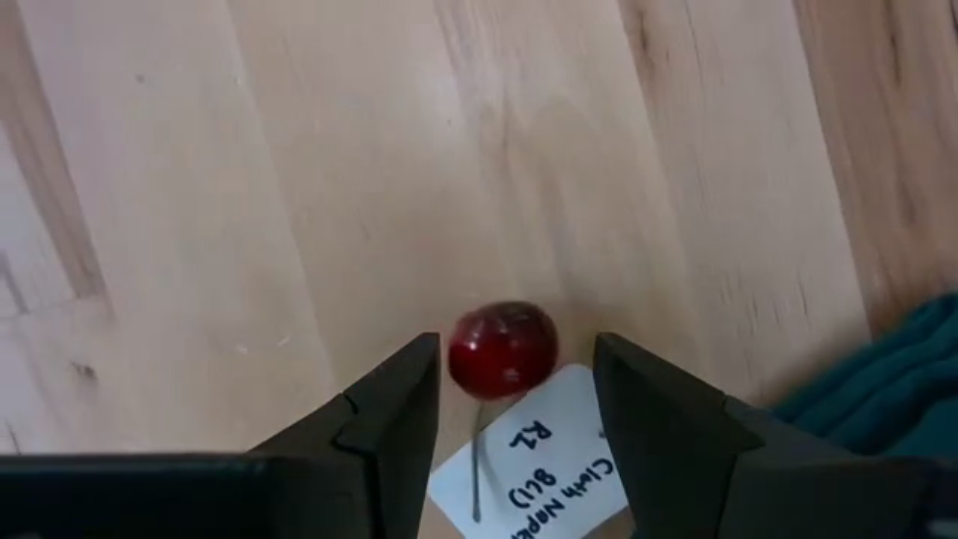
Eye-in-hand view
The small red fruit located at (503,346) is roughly 0.023 m across.
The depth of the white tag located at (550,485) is 0.118 m.
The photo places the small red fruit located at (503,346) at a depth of 0.099 m.
